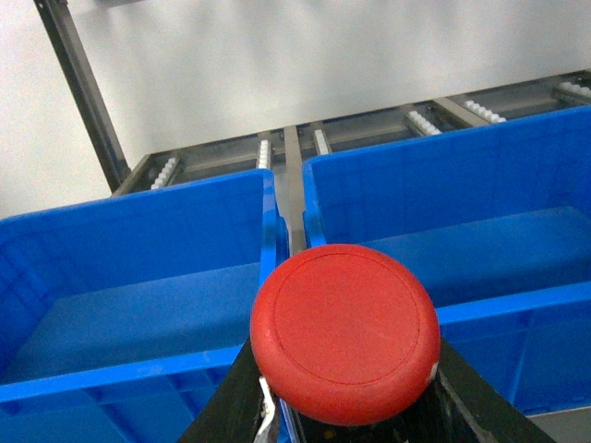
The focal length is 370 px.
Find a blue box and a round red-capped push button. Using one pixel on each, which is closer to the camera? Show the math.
Blue box: at (481, 208), depth ≈ 58.1 cm
Round red-capped push button: at (345, 327), depth ≈ 6.7 cm
Comparison: 6.7 < 58.1
Answer: round red-capped push button
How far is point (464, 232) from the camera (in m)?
0.582
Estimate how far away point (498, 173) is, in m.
0.549
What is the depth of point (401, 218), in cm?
58.1
